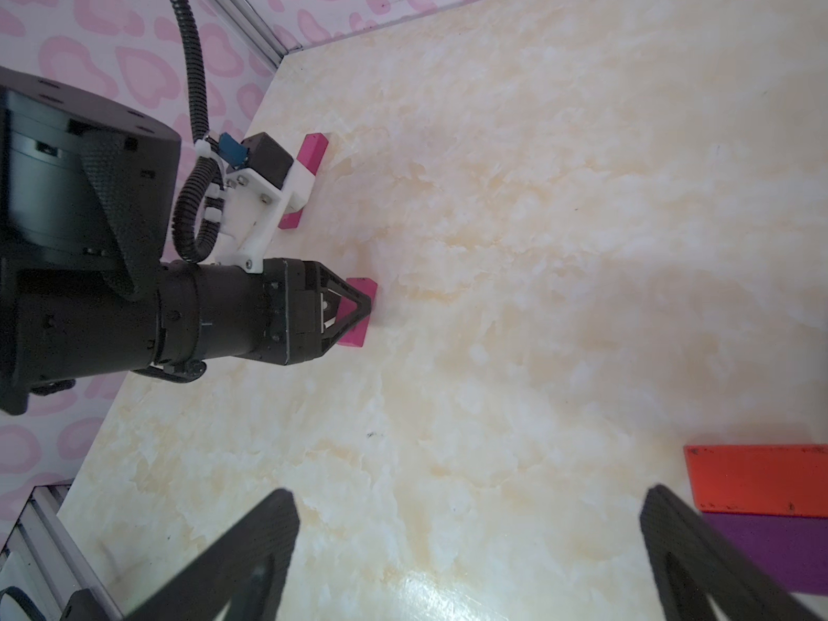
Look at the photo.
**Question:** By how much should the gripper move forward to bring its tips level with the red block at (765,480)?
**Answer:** Approximately 60 millimetres.

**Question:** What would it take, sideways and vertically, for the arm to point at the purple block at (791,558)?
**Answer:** Right by 152 millimetres and down by 83 millimetres.

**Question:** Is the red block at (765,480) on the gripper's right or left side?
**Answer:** Right.

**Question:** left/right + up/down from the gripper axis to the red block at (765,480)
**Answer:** Right by 150 millimetres and down by 63 millimetres.

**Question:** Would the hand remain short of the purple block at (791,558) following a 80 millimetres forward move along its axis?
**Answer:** No.

